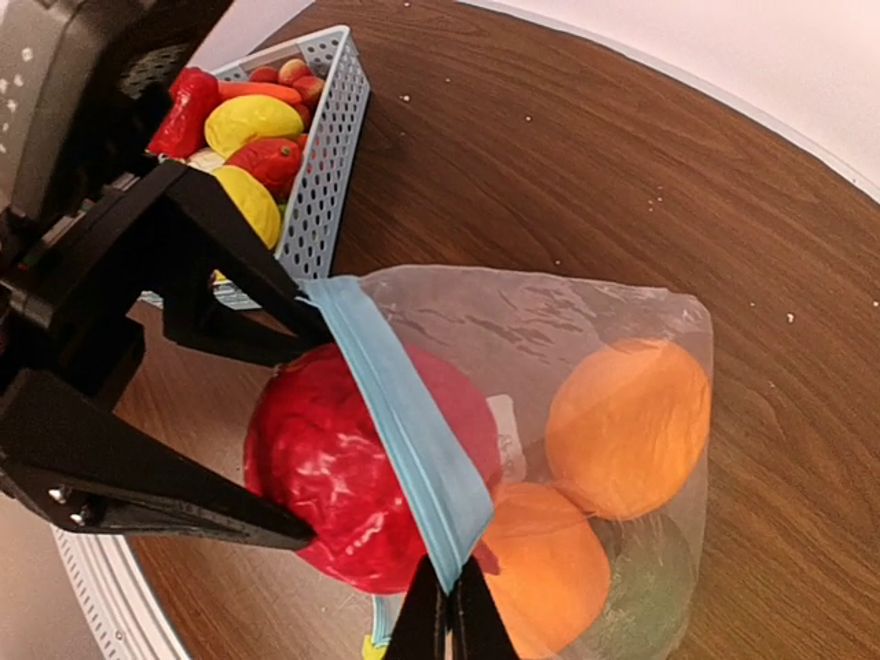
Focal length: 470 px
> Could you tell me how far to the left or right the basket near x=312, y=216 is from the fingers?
Estimate: 10.9 cm left.
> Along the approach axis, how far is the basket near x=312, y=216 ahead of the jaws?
Approximately 29.6 cm.
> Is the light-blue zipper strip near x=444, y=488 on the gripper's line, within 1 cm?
no
